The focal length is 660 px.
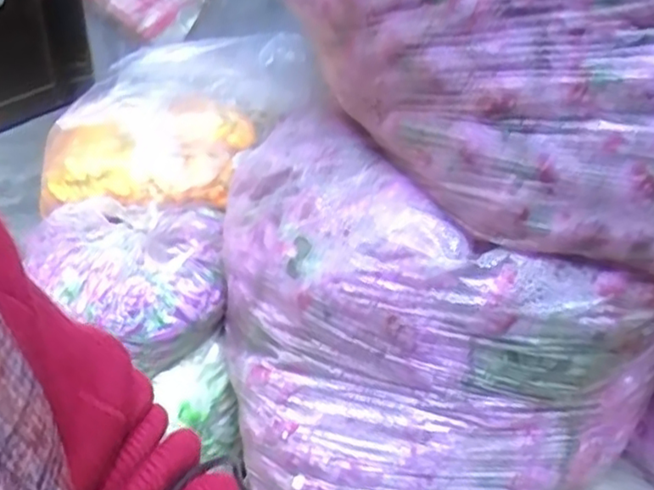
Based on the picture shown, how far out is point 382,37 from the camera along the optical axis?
1.681 feet

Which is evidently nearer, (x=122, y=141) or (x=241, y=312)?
(x=241, y=312)

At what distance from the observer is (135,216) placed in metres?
0.813

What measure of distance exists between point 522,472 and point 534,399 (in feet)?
0.296

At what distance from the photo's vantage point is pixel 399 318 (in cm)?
54.4

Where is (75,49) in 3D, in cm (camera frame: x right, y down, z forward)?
(-87.0, -67.8, 223.2)

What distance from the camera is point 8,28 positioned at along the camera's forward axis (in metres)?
1.806

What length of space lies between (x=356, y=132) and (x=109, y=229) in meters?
0.335

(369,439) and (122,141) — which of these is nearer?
(369,439)

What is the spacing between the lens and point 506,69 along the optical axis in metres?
0.466

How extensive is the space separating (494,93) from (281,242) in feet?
0.787

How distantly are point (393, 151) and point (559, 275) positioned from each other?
0.172 meters

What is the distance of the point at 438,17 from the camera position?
1.537 feet

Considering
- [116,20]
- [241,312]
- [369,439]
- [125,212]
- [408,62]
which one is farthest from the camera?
[116,20]

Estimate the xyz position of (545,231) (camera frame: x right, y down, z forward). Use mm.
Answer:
(160, -10, 494)

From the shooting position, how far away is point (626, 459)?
779 millimetres

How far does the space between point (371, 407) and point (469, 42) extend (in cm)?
32.4

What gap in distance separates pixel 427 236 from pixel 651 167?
0.536 feet

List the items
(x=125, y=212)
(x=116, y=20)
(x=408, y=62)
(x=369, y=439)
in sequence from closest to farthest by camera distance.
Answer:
(x=408, y=62)
(x=369, y=439)
(x=125, y=212)
(x=116, y=20)

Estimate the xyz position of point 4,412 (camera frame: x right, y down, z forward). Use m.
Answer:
(-0.086, 0.045, 0.171)

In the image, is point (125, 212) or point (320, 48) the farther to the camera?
point (125, 212)

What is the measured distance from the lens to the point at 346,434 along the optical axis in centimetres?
61.3

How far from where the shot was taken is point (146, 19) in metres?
0.999
